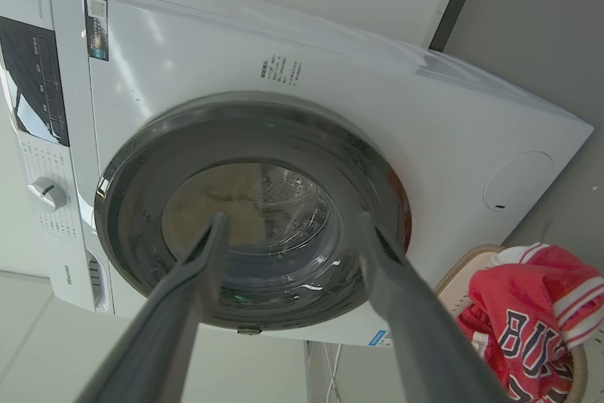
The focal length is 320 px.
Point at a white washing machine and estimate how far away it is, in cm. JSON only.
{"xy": [205, 103], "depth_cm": 37.0}
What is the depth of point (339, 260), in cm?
56.8
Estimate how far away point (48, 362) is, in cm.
119.6
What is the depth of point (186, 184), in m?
0.478
